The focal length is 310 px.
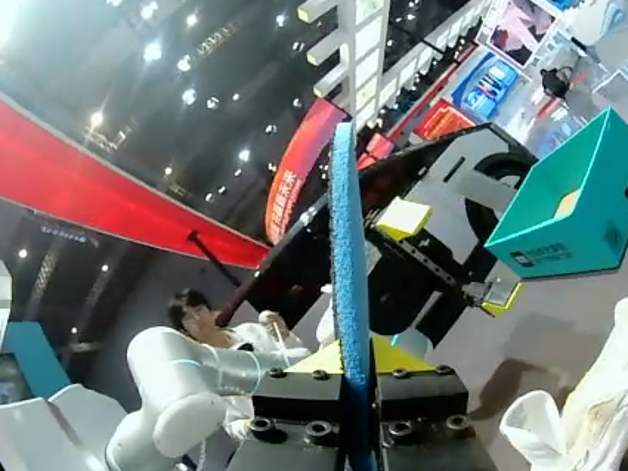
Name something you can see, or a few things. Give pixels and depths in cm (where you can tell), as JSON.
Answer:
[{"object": "insole", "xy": [350, 331], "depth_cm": 9.2}, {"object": "sneaker", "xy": [605, 420]}]

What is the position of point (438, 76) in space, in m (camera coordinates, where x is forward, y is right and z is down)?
(6.964, 3.122, -4.197)

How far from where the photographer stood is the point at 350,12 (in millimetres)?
5537

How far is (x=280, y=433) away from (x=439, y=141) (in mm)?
3057

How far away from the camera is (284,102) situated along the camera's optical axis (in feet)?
21.404

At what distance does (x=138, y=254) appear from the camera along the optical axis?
612.1 centimetres

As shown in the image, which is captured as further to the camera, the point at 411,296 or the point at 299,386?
the point at 411,296

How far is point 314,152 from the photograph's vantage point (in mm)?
6703

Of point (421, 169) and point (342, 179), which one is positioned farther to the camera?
point (421, 169)

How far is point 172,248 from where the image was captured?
6.446 m

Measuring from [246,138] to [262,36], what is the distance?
7.253 ft

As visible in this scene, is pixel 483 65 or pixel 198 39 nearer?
pixel 198 39

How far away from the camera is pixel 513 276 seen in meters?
0.736

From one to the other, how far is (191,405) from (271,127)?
6.965 metres

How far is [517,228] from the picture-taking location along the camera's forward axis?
0.694 meters

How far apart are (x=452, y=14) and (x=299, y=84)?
15.420ft

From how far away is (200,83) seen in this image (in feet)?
16.803

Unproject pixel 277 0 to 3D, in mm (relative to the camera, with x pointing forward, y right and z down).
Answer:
(4834, -904, -4518)
